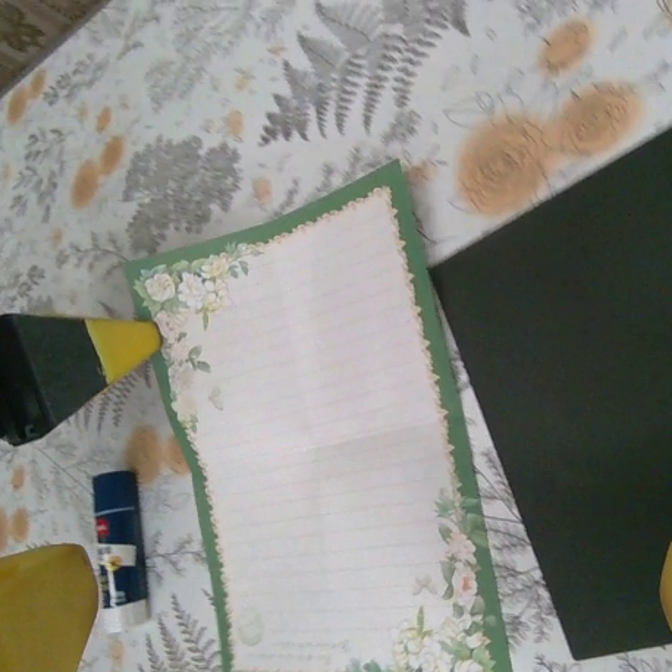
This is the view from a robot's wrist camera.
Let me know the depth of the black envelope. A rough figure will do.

approx. 22 centimetres

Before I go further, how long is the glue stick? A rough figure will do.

approx. 10 centimetres

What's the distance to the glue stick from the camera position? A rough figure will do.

approx. 36 centimetres

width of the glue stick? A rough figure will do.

approx. 3 centimetres

